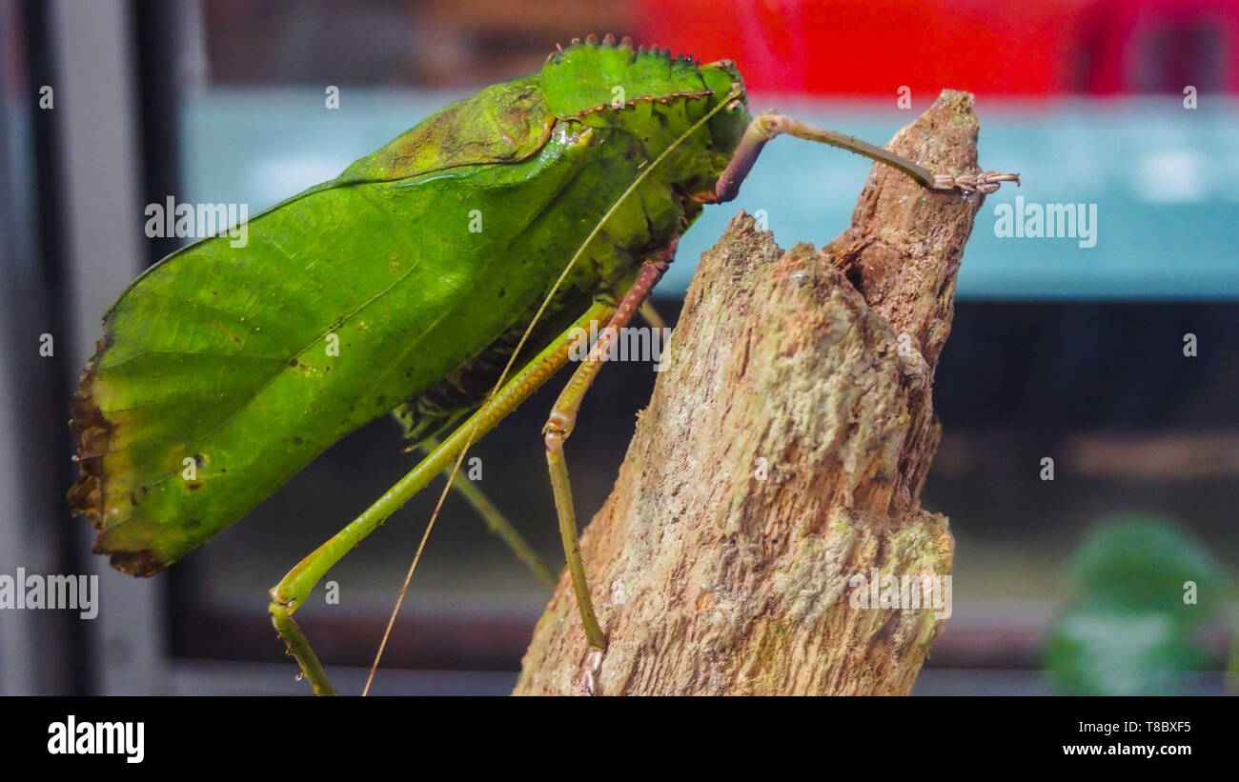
Tell me by how much the point at (x=707, y=169) is farther from the camera than the point at (x=845, y=359).
Roughly 2.1 cm
Could you estimate how far the point at (x=1100, y=639) is from the camera?
Roughly 17.8 cm
Distance of the katydid at (x=412, y=303) relative to the point at (x=707, y=169)?
Roughly 4.2 cm
